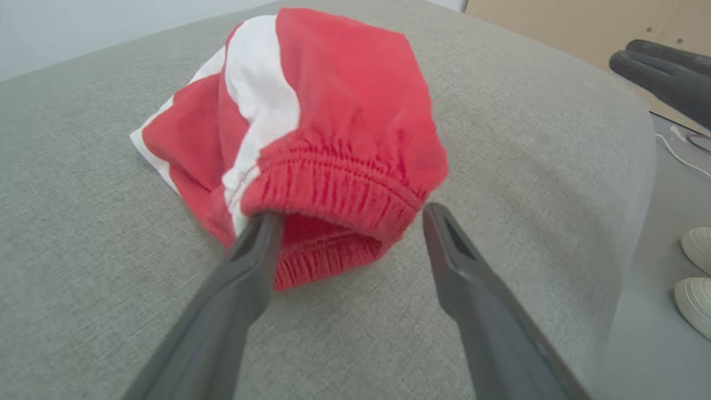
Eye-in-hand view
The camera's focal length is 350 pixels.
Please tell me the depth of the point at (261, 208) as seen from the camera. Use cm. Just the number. 10.1
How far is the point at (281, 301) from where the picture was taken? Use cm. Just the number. 17.5
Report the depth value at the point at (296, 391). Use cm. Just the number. 15.1
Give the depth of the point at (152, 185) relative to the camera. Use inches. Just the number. 8.2
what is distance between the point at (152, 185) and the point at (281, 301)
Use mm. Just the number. 111
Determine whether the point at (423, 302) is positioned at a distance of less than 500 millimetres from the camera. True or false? true
